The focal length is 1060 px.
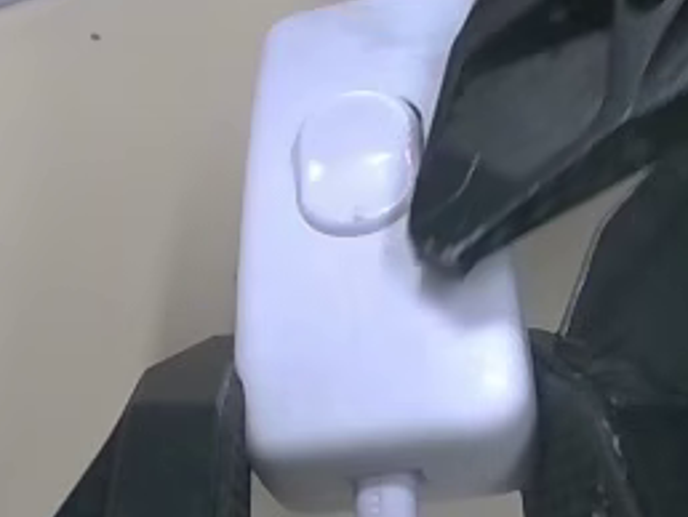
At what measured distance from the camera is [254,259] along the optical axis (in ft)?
0.310

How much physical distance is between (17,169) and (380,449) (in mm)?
147

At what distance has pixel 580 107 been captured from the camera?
85mm

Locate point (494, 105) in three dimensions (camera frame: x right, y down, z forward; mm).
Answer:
(13, -13, 91)

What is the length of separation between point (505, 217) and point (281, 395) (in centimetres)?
2.3

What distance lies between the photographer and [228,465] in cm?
7.5

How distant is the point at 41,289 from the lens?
0.193 m

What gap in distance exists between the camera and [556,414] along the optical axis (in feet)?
0.267

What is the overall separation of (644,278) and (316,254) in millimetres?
49

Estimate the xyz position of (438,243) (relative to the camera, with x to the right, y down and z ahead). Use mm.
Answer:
(8, -1, 86)

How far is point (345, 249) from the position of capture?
0.092 meters

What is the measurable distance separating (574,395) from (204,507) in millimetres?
29

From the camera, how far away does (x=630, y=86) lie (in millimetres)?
85

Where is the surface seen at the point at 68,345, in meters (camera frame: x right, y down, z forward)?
(-0.049, 0.016, 0.186)

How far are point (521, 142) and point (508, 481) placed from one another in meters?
0.028

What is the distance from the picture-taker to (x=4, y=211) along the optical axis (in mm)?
203

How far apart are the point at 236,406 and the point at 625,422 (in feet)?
0.098

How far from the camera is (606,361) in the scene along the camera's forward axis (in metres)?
0.082
